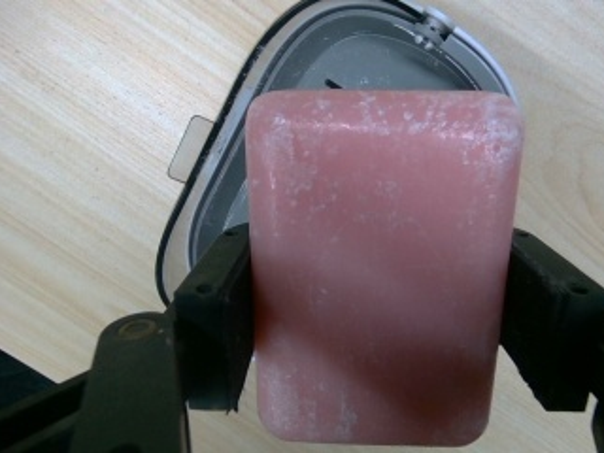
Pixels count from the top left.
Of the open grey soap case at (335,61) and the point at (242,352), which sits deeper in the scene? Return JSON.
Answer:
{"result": "open grey soap case at (335,61)"}
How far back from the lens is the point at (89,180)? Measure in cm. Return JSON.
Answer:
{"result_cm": 19.8}
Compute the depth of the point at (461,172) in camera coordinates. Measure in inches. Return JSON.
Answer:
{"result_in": 2.8}
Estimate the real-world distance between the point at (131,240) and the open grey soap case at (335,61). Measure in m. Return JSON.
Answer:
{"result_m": 0.130}
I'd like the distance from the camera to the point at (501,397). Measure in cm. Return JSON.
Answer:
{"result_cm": 19.5}
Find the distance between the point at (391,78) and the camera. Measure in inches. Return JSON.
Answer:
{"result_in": 5.3}
